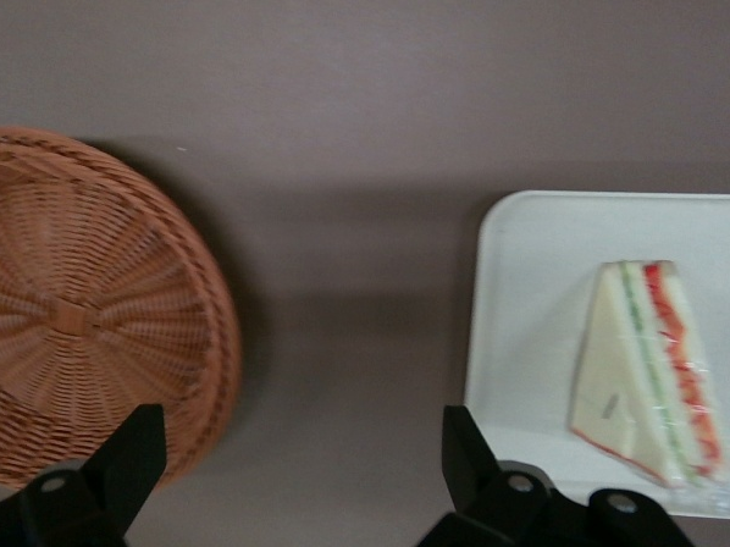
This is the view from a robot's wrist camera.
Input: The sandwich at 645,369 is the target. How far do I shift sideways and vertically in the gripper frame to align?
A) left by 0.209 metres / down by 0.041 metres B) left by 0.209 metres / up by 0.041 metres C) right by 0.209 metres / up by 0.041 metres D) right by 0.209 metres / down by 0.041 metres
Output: D
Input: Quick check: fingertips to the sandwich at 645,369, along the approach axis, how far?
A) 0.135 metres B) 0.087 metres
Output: A
